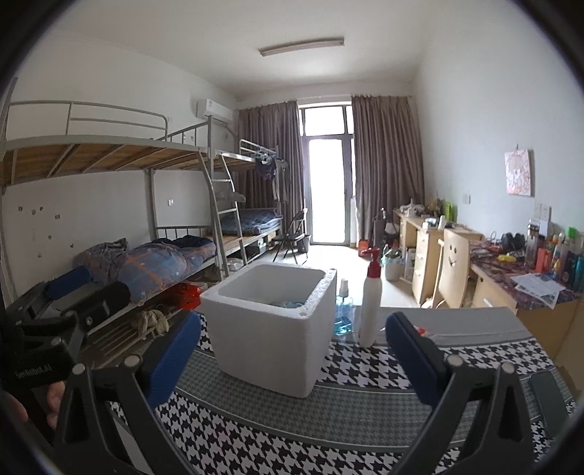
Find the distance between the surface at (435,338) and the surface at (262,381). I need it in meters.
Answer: 0.348 meters
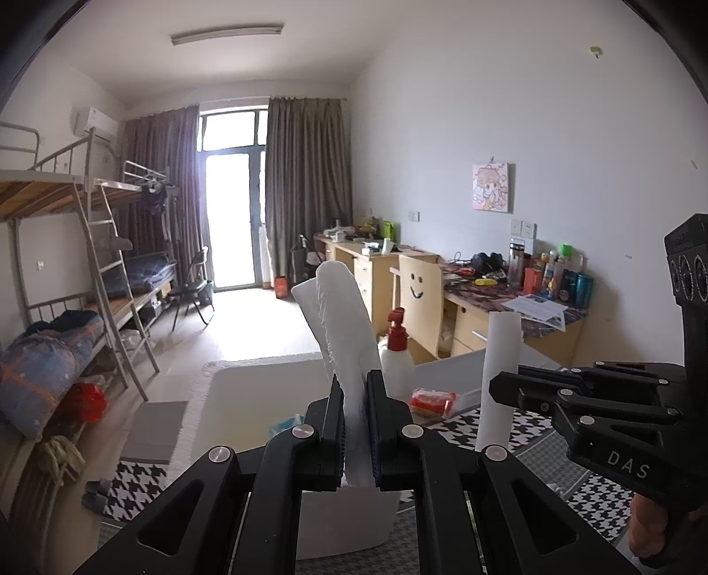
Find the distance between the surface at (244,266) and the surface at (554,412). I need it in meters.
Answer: 3.763 meters
